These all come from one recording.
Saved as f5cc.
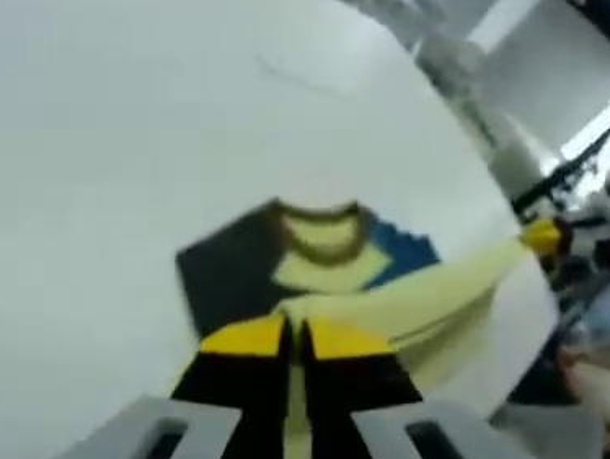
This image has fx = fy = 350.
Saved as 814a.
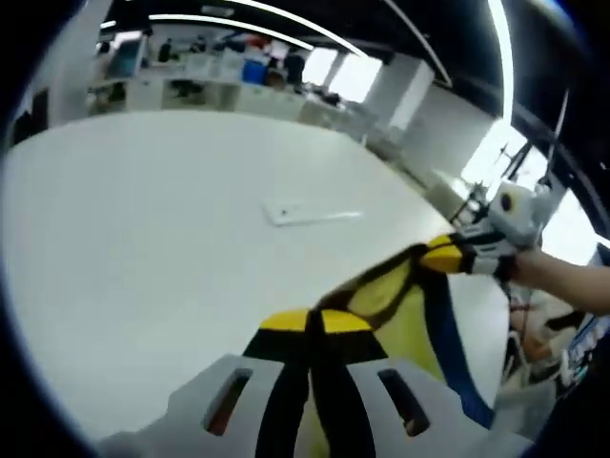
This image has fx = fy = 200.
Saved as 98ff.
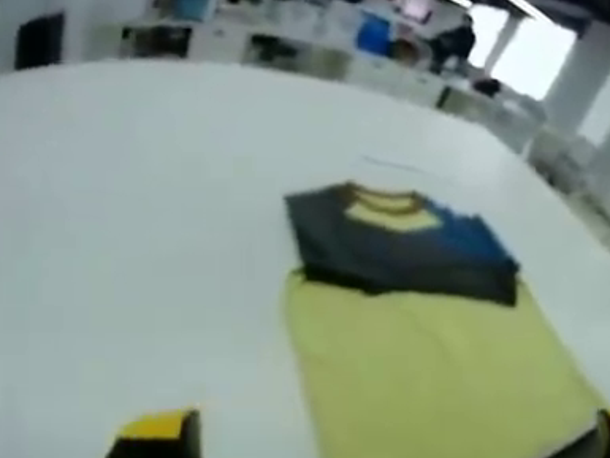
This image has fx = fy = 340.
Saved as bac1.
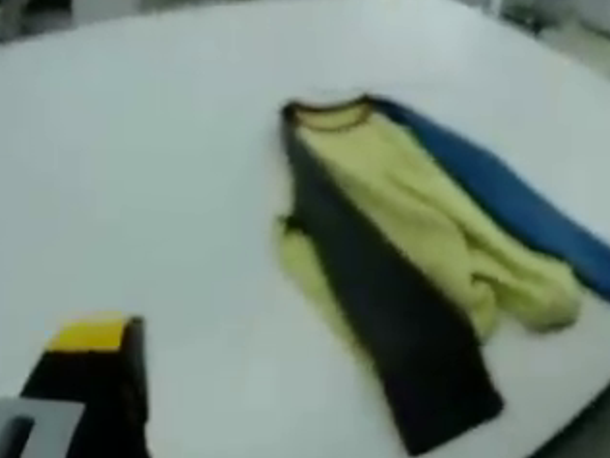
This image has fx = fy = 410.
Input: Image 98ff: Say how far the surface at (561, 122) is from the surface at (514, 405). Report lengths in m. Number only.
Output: 4.534
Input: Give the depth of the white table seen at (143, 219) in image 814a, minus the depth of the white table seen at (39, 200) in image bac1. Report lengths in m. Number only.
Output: -0.234
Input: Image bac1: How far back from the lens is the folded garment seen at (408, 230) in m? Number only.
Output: 0.413
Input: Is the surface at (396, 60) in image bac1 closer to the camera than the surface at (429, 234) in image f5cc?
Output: No.
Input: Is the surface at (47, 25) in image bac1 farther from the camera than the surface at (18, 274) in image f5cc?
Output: Yes.
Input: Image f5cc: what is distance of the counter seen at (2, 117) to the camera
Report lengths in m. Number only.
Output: 0.205
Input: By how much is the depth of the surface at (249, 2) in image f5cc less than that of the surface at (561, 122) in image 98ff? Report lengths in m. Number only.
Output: 2.673
